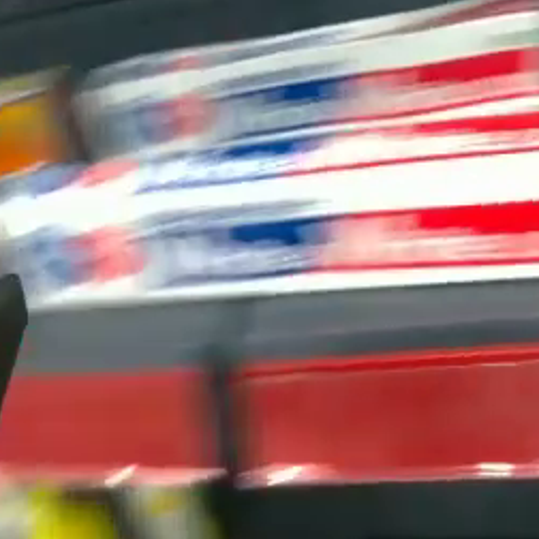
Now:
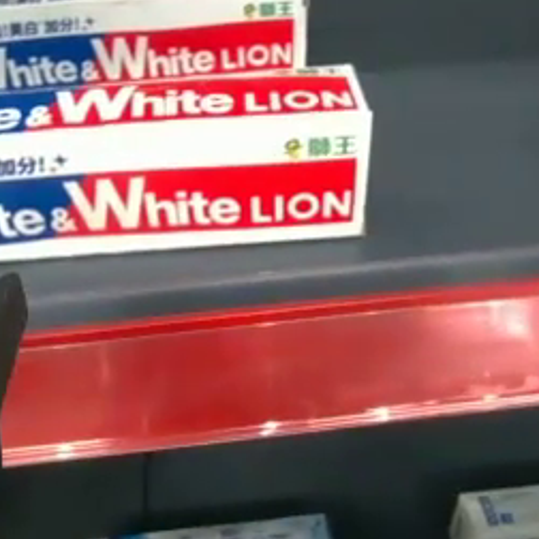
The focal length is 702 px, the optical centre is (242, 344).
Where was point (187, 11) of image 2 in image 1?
[447, 46]
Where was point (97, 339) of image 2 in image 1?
[350, 370]
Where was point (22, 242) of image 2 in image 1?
[283, 275]
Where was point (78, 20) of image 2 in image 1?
[340, 62]
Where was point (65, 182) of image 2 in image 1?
[327, 221]
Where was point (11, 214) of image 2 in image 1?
[275, 250]
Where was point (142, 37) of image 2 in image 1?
[403, 74]
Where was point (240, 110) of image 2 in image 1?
[504, 146]
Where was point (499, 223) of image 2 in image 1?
out of view
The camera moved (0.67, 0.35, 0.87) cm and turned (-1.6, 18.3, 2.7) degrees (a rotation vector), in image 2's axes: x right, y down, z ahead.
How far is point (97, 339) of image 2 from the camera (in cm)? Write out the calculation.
In image 1: (350, 370)
Lens distortion: small
Without the rotation = (350, 370) rotated by (1.6, -18.3, -2.7) degrees = (125, 350)
Disparity in x = 125 - 97 = 28 px
Pixels from centre = 125 - 242 = -117 px
Depth = (focal length * move right - pixels from centre * move ahead) / disparity = (702 * 0.67 - (-117) * 0.87) / 28 = (470.34 - (-101.79)) / 28 = 572.13 / 28 = 20.4 cm
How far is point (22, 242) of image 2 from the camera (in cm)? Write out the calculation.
In image 1: (283, 275)
Lens distortion: small
Without the rotation = (283, 275) rotated by (1.6, -18.3, -2.7) degrees = (50, 256)
Disparity in x = 50 - 22 = 28 px
Pixels from centre = 50 - 242 = -192 px
Depth = (focal length * move right - pixels from centre * move ahead) / disparity = (702 * 0.67 - (-192) * 0.87) / 28 = (470.34 - (-167.04)) / 28 = 637.38 / 28 = 22.8 cm
